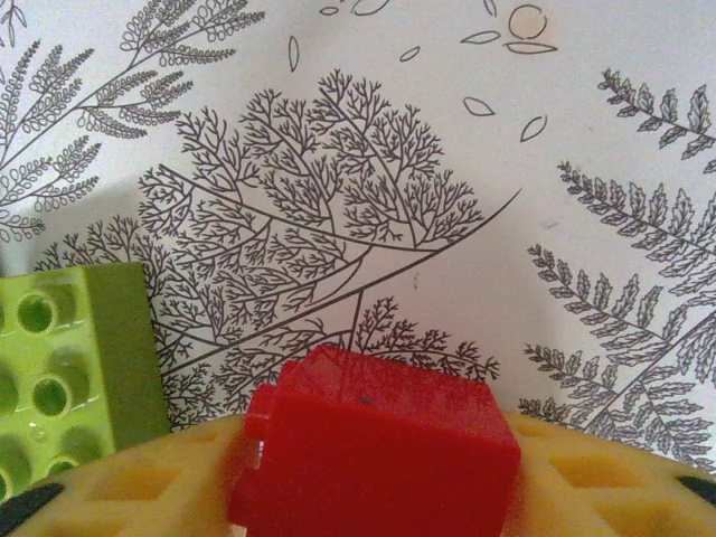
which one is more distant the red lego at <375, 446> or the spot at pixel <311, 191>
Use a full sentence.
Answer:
When the red lego at <375, 446> and the spot at pixel <311, 191> are compared by camera distance, the farther is the spot at pixel <311, 191>.
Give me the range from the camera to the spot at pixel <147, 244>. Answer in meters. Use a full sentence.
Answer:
From the lens, the spot at pixel <147, 244> is about 0.102 m away.
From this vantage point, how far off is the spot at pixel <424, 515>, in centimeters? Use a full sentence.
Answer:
The spot at pixel <424, 515> lies at roughly 6.6 cm from the camera.
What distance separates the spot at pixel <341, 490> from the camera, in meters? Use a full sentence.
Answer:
The distance between the lens and the spot at pixel <341, 490> is 0.066 m.
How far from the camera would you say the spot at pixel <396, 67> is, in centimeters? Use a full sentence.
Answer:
The z-distance from the camera to the spot at pixel <396, 67> is 9.3 cm.
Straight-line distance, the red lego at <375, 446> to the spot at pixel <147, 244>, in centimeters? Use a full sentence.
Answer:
The distance separating the red lego at <375, 446> and the spot at pixel <147, 244> is roughly 7.2 cm.
